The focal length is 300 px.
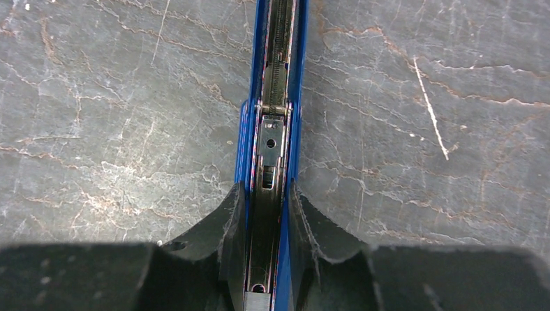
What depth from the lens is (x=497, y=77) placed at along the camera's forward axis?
0.20 m

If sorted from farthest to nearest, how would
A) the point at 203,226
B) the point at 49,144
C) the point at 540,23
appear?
1. the point at 540,23
2. the point at 49,144
3. the point at 203,226

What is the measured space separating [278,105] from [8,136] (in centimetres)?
16.5

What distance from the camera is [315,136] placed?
7.37 inches

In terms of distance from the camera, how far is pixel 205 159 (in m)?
0.18

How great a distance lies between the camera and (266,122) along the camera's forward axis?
0.13 meters

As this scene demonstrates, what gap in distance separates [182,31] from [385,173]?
0.505 feet

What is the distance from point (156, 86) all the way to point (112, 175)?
0.06m

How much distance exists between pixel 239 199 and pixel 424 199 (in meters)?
0.13

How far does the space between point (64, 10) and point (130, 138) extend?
0.289 feet

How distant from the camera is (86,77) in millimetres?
179

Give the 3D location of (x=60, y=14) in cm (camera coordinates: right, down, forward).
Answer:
(-13.0, -8.5, 18.0)

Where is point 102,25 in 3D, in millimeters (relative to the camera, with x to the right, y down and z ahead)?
(-106, -80, 181)

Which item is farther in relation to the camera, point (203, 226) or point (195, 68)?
point (195, 68)

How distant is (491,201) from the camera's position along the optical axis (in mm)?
193

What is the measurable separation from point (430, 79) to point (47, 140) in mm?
239

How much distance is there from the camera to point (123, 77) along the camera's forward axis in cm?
18.1

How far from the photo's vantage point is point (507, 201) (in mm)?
194

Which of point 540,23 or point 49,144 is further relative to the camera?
point 540,23

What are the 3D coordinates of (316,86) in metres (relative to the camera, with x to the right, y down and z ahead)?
(0.026, -0.043, 0.188)

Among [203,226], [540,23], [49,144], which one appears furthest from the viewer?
[540,23]

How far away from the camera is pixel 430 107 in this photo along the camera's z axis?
193mm

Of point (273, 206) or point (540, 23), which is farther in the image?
point (540, 23)
